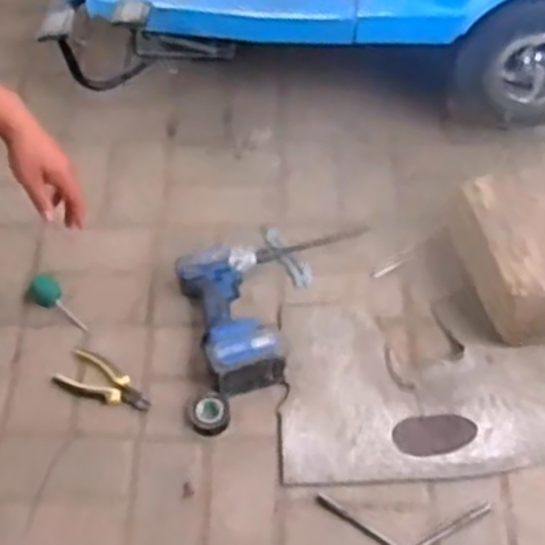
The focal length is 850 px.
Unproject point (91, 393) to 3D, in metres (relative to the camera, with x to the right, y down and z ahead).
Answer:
(-0.259, 0.174, 1.199)

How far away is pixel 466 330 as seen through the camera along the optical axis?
125.2cm

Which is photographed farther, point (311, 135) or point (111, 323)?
point (311, 135)

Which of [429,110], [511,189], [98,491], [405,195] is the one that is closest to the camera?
[98,491]

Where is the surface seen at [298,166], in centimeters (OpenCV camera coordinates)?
(4.3, -18.3, 147.7)

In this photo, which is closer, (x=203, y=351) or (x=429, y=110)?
(x=203, y=351)

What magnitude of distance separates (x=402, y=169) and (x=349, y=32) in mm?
255

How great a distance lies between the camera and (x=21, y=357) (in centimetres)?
124.1

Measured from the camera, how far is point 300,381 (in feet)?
3.98

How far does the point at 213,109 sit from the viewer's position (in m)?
1.55

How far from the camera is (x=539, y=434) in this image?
3.747ft

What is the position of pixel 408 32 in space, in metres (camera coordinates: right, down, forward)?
(0.208, -0.369, 1.341)

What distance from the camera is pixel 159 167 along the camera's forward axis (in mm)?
1478

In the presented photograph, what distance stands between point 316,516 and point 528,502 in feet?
0.96

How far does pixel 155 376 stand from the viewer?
1.21 metres

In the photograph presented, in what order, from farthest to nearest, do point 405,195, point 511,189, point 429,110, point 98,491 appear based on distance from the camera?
point 429,110
point 405,195
point 511,189
point 98,491

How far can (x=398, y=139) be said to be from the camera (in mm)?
1532

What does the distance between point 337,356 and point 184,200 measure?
39.4 centimetres

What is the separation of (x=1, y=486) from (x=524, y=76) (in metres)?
0.99

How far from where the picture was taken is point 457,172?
4.815 ft

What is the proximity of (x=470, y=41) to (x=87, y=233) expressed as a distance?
68.5cm

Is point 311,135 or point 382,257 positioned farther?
point 311,135

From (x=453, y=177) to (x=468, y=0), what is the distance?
0.950 feet
